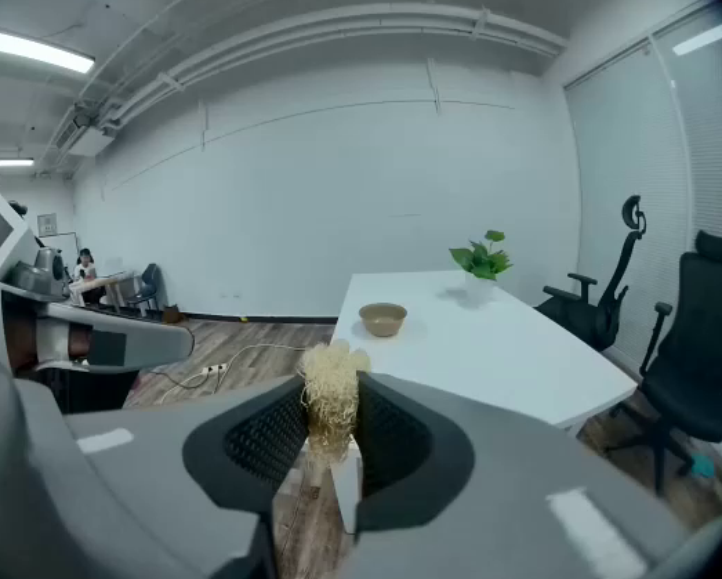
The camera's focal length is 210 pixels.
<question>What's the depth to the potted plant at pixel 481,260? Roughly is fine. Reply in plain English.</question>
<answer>0.6 meters from the camera.</answer>
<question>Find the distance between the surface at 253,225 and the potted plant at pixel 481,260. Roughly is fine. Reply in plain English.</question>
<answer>1.9 meters or so.</answer>
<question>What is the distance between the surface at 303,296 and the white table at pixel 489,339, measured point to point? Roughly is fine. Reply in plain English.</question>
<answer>It's about 1.8 meters.</answer>
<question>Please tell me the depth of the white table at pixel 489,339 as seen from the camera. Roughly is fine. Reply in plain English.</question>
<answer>The depth is 0.4 meters.</answer>
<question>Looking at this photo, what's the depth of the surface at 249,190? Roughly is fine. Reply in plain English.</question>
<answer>The depth is 1.7 meters.</answer>
